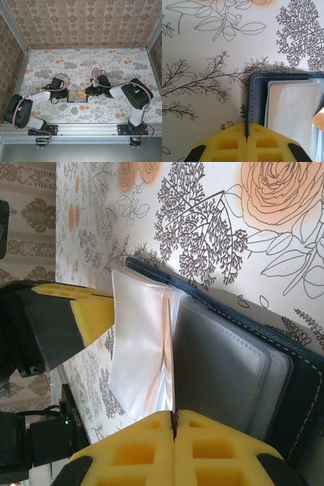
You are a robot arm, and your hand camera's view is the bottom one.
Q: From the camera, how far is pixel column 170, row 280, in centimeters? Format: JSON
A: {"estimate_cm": 14.9}
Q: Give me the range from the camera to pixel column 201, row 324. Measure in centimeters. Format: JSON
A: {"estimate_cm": 12.2}
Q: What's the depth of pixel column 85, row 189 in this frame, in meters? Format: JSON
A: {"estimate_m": 0.309}
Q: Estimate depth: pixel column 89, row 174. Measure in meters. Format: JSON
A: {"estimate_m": 0.292}
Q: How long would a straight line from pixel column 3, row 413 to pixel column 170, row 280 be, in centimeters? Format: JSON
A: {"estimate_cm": 35.0}
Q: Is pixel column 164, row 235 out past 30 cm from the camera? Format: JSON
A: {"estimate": false}
